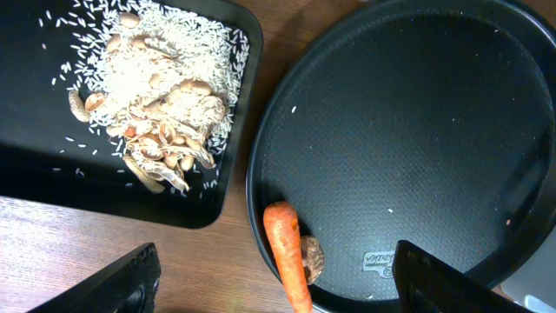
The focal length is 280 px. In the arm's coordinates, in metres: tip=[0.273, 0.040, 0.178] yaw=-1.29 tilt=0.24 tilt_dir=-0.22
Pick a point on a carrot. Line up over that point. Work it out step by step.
Carrot: pixel (281, 216)
Going straight down, the gripper lands at: (256, 148)
Gap right in the image ≈ 0.022 m
Gap up in the image ≈ -0.062 m
Image right, in the arm's axes = (cos(yaw), sin(yaw)) = (cos(-1.29), sin(-1.29)) = (0.277, -0.961)
Image up, in the arm's axes = (-sin(yaw), cos(yaw)) = (0.961, 0.277)
Move = gap right · image right + gap up · image up = 0.022 · (0.277, -0.961) + (-0.062) · (0.961, 0.277) = (-0.053, -0.038) m
Goal = tip + move = (0.273, 0.040) + (-0.053, -0.038) = (0.220, 0.002) m
Distance to move = √((-0.053)² + (-0.038)²) = 0.065 m
Lined up before the move (within 0.02 m)? 0.065 ≥ 0.02, so no
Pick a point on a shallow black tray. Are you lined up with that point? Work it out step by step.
Shallow black tray: pixel (37, 120)
Going straight down, the gripper lands at: (256, 148)
Gap right in the image ≈ -0.190 m
Gap up in the image ≈ 0.026 m
Image right, in the arm's axes = (cos(yaw), sin(yaw)) = (cos(-1.29), sin(-1.29)) = (0.277, -0.961)
Image up, in the arm's axes = (-sin(yaw), cos(yaw)) = (0.961, 0.277)
Move = gap right · image right + gap up · image up = -0.190 · (0.277, -0.961) + 0.026 · (0.961, 0.277) = (-0.028, 0.190) m
Goal = tip + move = (0.273, 0.040) + (-0.028, 0.190) = (0.245, 0.230) m
Distance to move = √((-0.028)² + 0.190²) = 0.192 m
Lined up (within 0.02 m)? 0.192 ≥ 0.02, so no
